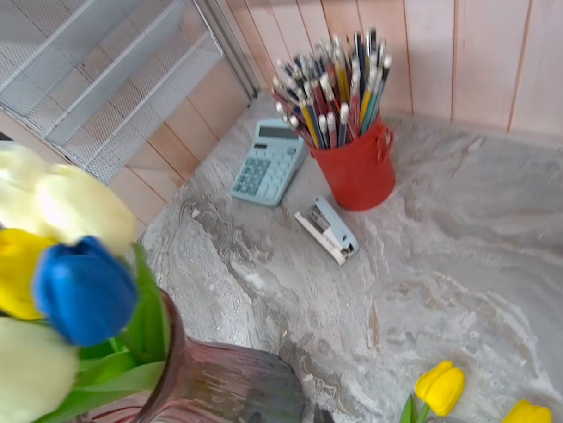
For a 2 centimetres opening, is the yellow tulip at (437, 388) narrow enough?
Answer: No.
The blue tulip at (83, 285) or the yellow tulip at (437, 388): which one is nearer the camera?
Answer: The blue tulip.
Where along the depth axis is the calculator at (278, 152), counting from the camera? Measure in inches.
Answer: 21.9 inches.
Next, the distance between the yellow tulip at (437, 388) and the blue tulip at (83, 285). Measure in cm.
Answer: 28.4 centimetres.
